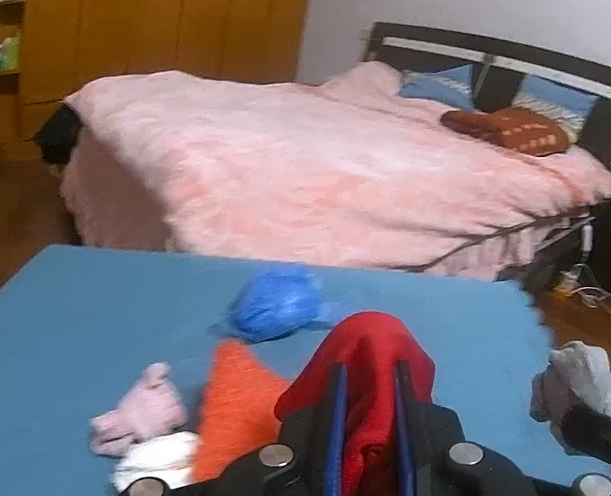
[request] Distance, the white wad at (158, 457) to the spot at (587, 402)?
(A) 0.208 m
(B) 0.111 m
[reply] A
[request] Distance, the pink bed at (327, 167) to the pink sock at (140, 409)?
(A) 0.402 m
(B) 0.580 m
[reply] B
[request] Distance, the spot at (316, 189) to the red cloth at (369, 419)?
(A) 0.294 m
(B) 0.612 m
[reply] B
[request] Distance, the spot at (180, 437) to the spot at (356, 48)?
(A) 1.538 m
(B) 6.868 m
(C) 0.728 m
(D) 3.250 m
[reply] D
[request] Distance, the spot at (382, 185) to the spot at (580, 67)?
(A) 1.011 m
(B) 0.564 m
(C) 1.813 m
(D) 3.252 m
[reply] C
